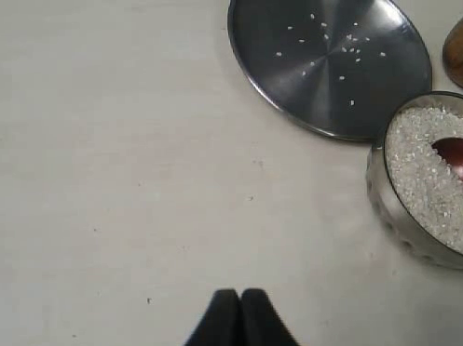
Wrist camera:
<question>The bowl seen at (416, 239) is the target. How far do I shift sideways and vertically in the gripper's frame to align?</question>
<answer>0.124 m right, 0.063 m down</answer>
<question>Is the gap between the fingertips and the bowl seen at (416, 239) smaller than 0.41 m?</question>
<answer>yes</answer>
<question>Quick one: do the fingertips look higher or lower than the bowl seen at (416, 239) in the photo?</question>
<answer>lower</answer>
